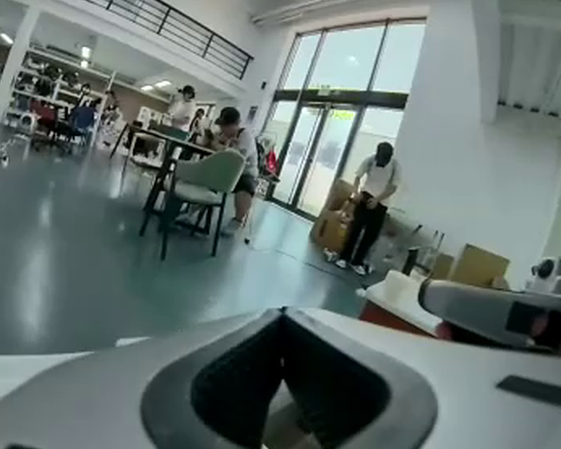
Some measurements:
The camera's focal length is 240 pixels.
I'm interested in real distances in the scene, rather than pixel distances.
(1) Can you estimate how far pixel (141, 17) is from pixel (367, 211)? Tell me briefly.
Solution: About 5.70 meters apart.
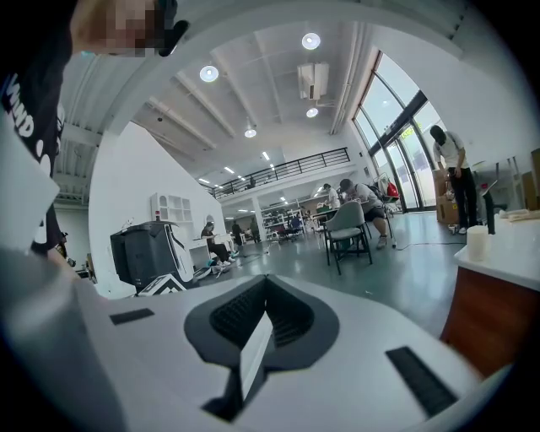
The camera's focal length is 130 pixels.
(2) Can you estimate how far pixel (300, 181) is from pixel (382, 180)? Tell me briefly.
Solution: About 3.41 meters apart.
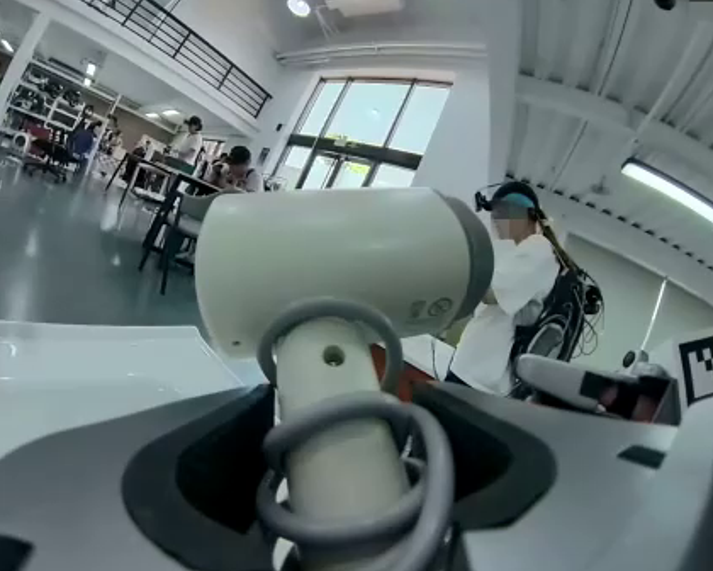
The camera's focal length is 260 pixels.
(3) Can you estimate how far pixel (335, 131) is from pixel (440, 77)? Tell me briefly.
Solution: About 2.44 meters apart.
